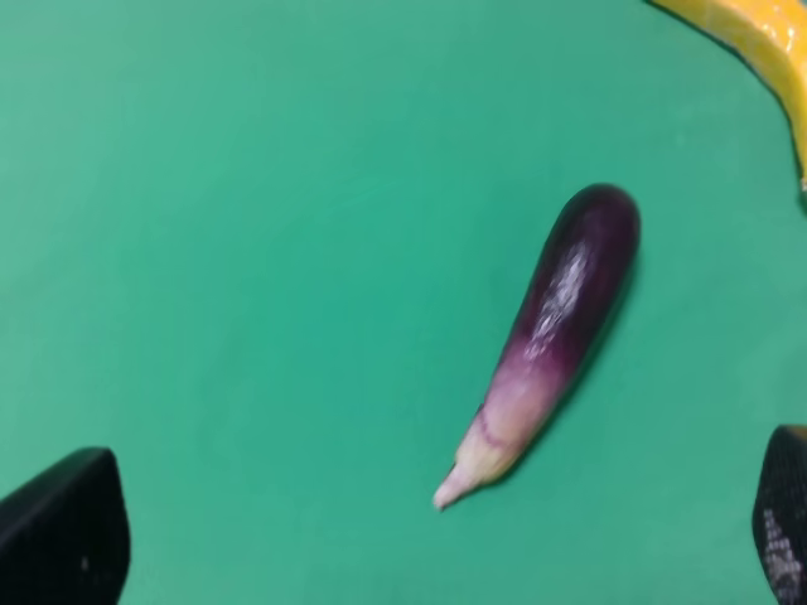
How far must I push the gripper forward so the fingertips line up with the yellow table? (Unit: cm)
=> yellow table not visible
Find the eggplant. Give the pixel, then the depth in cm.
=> (556,329), 34.1 cm
